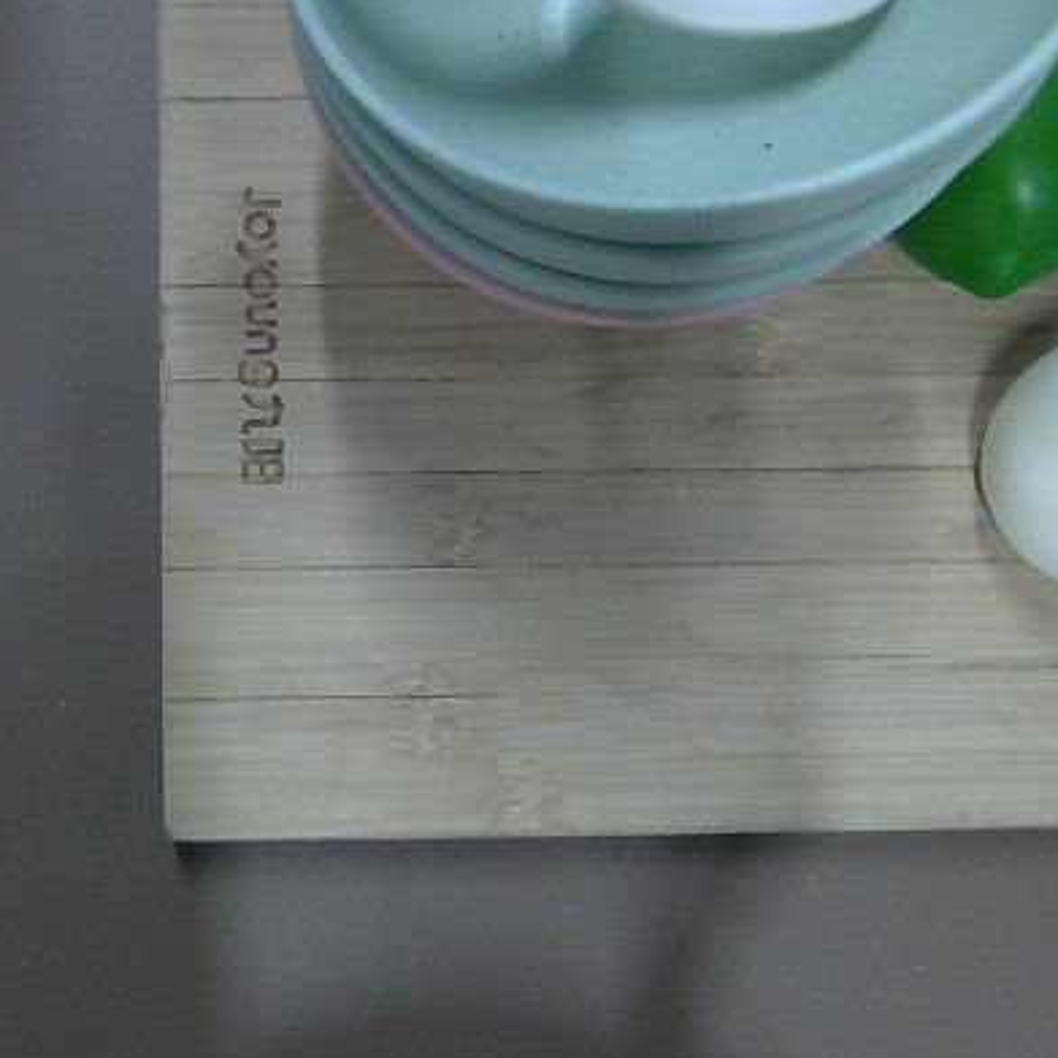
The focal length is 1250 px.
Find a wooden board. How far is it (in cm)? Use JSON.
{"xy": [564, 580], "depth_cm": 29.7}
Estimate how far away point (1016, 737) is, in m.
0.298
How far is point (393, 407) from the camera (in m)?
0.297
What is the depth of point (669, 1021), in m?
0.308
